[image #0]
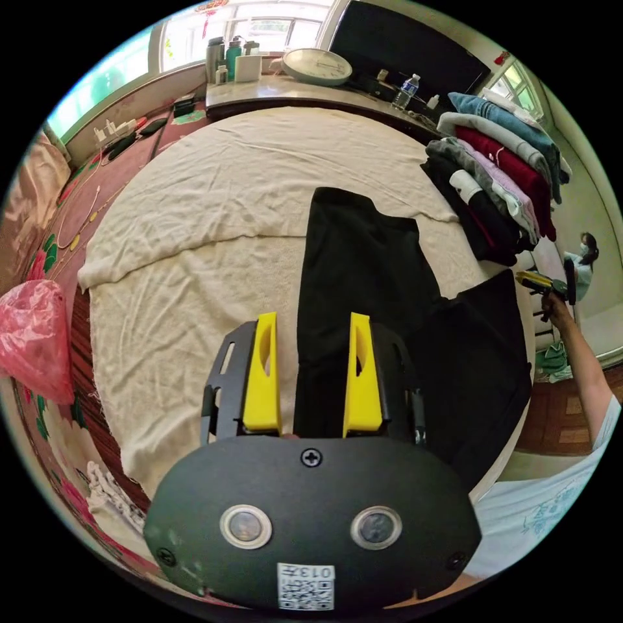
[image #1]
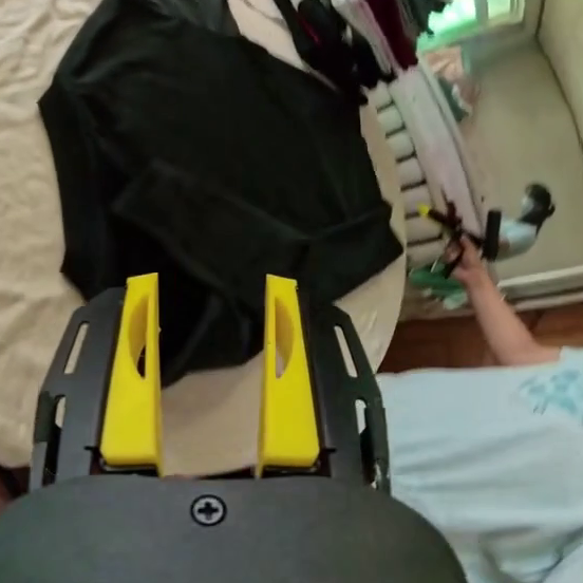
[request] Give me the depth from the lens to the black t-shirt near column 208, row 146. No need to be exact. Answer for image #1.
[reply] 268 millimetres.
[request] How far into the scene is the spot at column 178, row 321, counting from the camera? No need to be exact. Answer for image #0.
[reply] 153 millimetres.
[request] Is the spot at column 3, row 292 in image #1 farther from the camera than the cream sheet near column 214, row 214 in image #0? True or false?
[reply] False.
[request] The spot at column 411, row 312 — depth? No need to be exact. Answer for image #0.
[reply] 206 millimetres.
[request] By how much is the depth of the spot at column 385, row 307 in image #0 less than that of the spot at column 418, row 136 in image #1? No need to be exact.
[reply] 928 millimetres.
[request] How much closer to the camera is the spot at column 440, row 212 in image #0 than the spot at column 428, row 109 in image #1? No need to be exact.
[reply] 799 millimetres.
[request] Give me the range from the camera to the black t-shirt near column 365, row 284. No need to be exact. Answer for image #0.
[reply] 198 millimetres.
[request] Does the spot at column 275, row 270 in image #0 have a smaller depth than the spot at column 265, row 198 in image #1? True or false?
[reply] True.
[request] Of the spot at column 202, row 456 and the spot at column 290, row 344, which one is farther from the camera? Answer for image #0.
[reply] The spot at column 290, row 344.
